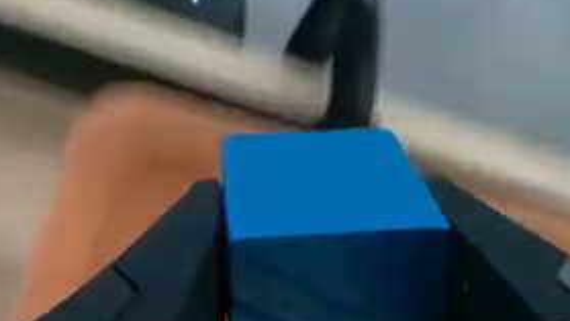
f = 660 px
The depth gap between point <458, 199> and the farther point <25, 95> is 0.167 m.
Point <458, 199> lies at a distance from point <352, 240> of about 0.020 m.
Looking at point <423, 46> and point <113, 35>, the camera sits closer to point <113, 35>.
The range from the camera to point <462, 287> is 0.083 m.
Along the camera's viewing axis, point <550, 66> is 1.317 m out.
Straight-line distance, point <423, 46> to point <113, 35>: 1.075 m.
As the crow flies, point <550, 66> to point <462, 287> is 1.347 m.
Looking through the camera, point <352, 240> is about 0.086 m away.
